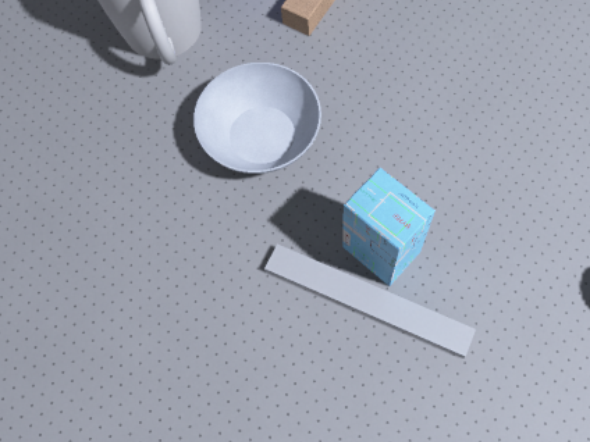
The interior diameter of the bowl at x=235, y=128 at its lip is 84 millimeters.
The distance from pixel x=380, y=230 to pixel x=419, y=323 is 81 millimeters.
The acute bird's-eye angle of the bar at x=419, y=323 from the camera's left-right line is 26°.
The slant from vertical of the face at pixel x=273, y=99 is 45°.
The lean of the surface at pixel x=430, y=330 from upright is 89°.
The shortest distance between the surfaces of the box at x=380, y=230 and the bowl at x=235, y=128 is 57 millimeters.
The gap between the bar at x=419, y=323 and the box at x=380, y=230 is 6 millimeters.
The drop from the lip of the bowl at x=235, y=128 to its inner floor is 27 millimeters.
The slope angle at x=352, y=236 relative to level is 90°.
